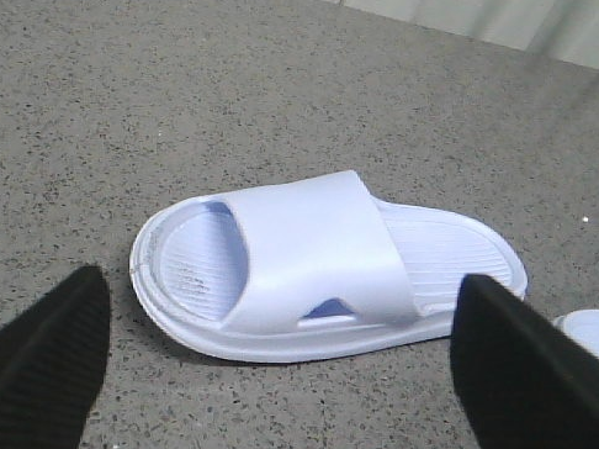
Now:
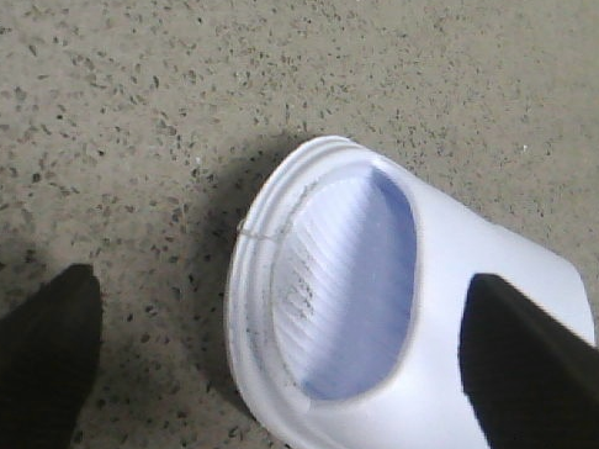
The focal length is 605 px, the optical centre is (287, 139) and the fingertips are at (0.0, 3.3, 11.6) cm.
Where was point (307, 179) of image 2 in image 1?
[151, 229]
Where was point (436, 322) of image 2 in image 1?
[261, 248]
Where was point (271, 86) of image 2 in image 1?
[129, 208]
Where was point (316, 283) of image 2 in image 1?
[201, 275]
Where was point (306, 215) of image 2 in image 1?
[170, 247]
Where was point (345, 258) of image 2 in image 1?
[218, 256]
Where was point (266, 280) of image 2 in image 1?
[152, 281]
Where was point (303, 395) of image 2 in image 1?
[215, 321]
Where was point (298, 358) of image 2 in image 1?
[209, 311]
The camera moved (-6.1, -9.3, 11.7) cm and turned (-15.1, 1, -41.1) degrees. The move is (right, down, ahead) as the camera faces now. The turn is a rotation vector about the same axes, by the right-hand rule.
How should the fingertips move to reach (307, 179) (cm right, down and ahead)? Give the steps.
In image 1: (151, 229)
Lens distortion: small
Without the rotation = (151, 229) rotated by (15.1, -1, 41.1) degrees = (168, -36)
Shift in y = -36 - 179 = -215 px
Pixels from centre = -36 - 139 = -175 px
Depth = (focal length × move down - pixels from centre × move ahead) / shift = (605 × (-9.3) - (-175) × 11.7) / (-215) = (-5626.5 - (-2047.5)) / (-215) = -3579 / (-215) = 16.6 cm
Right of the camera = (x - centre x) × depth / focal length = (307 - 287) × 16.6 / 605 = 0.5 cm
Down from the camera = (y - centre y) × depth / focal length = (179 - 139) × 16.6 / 605 = 1.1 cm
From the fingertips = (right, down, depth) - fingertips = (0.5, 1.1, 16.6) - (0.0, 3.3, 11.6) = (0.5, -2.2, 5.0) cm
Would the fingertips close on that exact spot? no
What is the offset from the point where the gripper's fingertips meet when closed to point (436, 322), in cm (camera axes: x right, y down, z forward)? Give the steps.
In image 1: (261, 248)
Lens distortion: small
Without the rotation = (261, 248) rotated by (15.1, -1, 41.1) degrees = (241, 53)
Shift in y = 53 - 322 = -269 px
Pixels from centre = 53 - 139 = -86 px
Depth = (focal length × move down - pixels from centre × move ahead) / shift = (605 × (-9.3) - (-86) × 11.7) / (-269) = (-5626.5 - (-1006.2)) / (-269) = -4620.3 / (-269) = 17.2 cm
Right of the camera = (x - centre x) × depth / focal length = (436 - 287) × 17.2 / 605 = 4.2 cm
Down from the camera = (y - centre y) × depth / focal length = (322 - 139) × 17.2 / 605 = 5.2 cm
From the fingertips = (right, down, depth) - fingertips = (4.2, 5.2, 17.2) - (0.0, 3.3, 11.6) = (4.2, 1.9, 5.6) cm
Would the fingertips close on that exact spot? no
